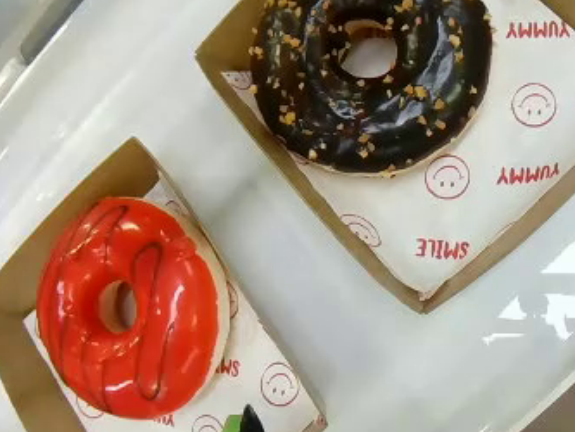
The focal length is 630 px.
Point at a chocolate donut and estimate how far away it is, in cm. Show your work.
Location: (342, 120)
Edge pixels: (251, 57), (489, 57)
Apparent span = 489 - 251 = 238 px
True span ≈ 8.9 cm
Depth = focal length × true span / apparent span = 630 × 8.9 / 238 = 23.6 cm
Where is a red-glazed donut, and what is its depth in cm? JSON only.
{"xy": [144, 370], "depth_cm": 21.2}
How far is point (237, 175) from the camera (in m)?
0.254
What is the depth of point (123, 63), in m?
0.269
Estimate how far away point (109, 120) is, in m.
0.267
